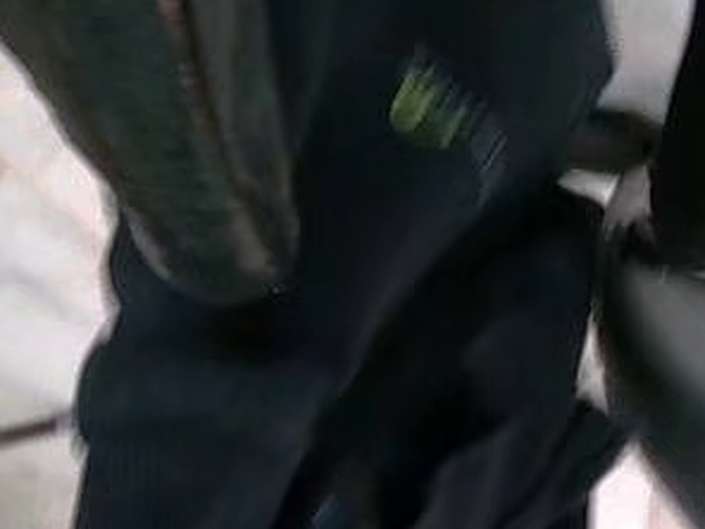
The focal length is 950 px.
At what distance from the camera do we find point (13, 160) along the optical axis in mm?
936

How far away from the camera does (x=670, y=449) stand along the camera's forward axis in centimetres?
35.0

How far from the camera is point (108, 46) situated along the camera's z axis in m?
0.062

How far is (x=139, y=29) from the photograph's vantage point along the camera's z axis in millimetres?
62

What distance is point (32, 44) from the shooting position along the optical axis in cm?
6.3

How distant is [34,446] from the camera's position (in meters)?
1.074
